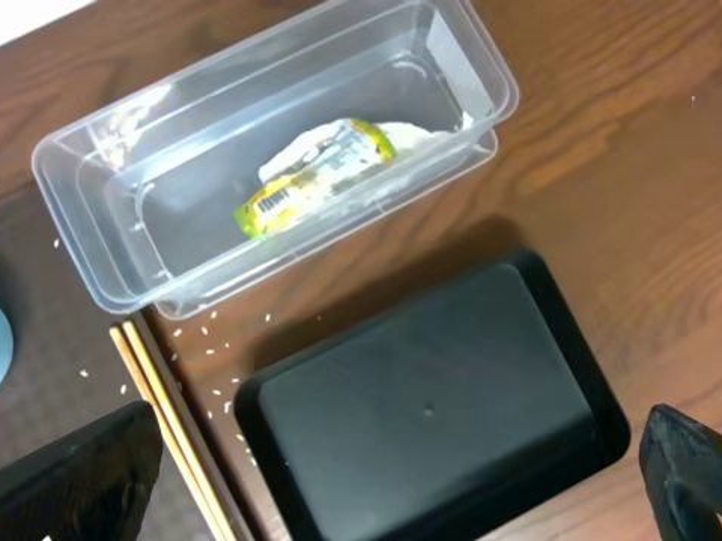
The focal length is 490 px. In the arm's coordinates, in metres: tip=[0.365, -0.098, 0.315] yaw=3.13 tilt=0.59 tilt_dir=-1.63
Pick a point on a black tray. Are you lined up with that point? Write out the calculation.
Black tray: at (439, 418)
Going straight down, the gripper lands at: (382, 369)
Gap right in the picture ≈ 0.048 m
Gap up in the picture ≈ -0.040 m
Picture right, in the arm's axes = (cos(yaw), sin(yaw)) = (cos(3.13), sin(3.13)) = (-1.000, 0.012)
Picture up, in the arm's axes = (-sin(yaw), cos(yaw)) = (-0.012, -1.000)
Move = gap right × picture right + gap up × picture up = 0.048 × (-1.000, 0.012) + (-0.040) × (-0.012, -1.000) = (-0.048, 0.041) m
Goal = tip + move = (0.365, -0.098) + (-0.048, 0.041) = (0.317, -0.057) m
Length of the move = √((-0.048)² + 0.041²) = 0.063 m
Lined up (within 0.02 m)? 0.063 ≥ 0.02, so no
